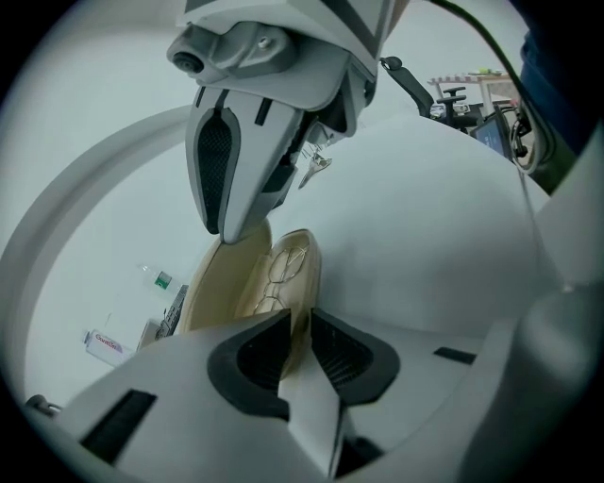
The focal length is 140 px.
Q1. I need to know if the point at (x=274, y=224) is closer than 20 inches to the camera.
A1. Yes

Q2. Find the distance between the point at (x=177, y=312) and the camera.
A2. 12.8 inches

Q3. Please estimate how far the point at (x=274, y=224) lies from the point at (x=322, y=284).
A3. 7.8 inches

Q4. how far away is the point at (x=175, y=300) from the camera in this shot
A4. 15.4 inches

